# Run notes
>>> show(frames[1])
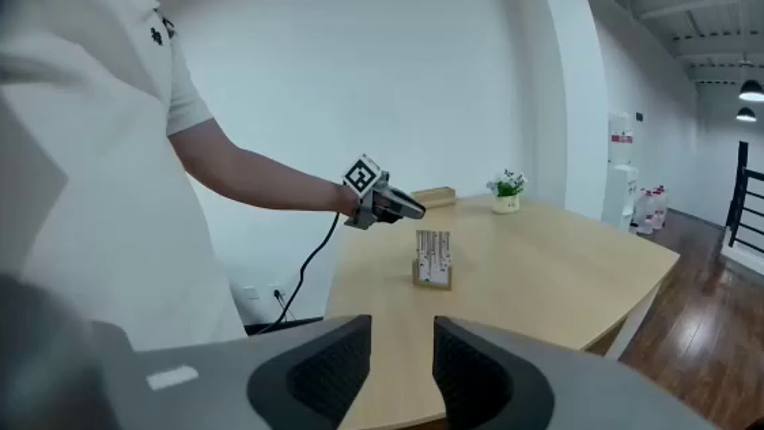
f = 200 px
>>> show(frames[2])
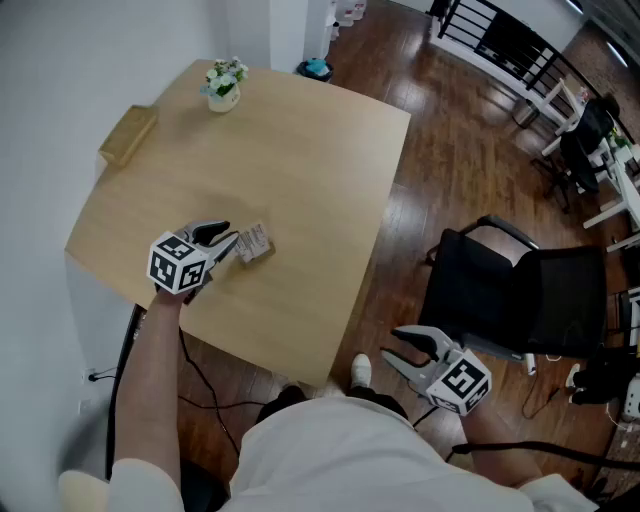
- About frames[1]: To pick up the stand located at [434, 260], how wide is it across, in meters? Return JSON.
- {"answer_m": 0.081}
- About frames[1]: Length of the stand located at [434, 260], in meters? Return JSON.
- {"answer_m": 0.134}
